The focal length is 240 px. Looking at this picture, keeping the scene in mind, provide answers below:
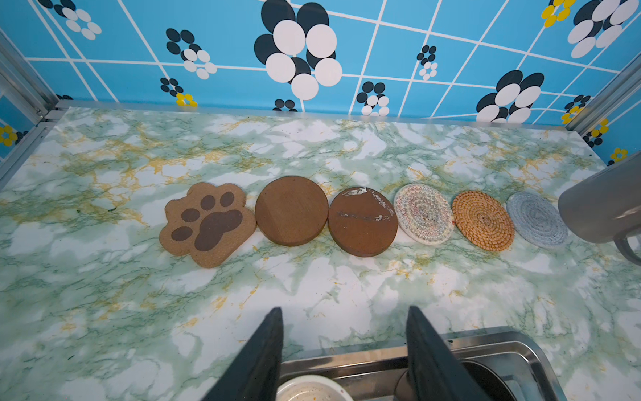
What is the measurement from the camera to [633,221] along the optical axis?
9.55 inches

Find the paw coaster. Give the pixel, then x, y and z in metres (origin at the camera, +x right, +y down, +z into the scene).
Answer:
(208, 224), at (-0.154, 0.030, 0.360)

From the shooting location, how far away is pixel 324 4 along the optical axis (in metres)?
0.379

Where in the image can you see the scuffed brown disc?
(362, 222)

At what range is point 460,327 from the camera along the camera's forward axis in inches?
12.37

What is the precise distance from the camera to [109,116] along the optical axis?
46.1 centimetres

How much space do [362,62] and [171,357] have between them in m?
0.503

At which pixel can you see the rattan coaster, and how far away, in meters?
(483, 221), 0.392 meters

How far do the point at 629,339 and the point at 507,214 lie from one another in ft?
0.681

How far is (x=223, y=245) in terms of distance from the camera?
0.346 meters

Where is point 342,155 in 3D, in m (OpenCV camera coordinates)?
(0.045, -0.082, 0.454)

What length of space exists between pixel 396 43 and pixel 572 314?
492mm

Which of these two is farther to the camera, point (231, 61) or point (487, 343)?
point (231, 61)

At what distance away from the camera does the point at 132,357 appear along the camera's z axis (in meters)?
0.289

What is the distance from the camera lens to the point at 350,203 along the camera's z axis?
1.264 feet

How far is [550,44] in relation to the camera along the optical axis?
42.7cm

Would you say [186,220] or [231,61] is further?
[231,61]

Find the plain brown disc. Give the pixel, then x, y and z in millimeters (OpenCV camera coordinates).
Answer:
(291,210), at (-40, 12, 374)

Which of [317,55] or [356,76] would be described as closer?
[317,55]

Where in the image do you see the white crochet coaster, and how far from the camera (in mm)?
[423,213], 390 mm

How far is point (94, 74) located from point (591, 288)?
90.0 cm

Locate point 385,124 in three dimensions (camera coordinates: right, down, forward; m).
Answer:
(0.143, -0.155, 0.507)

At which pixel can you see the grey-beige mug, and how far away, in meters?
(614,199), 0.246 meters
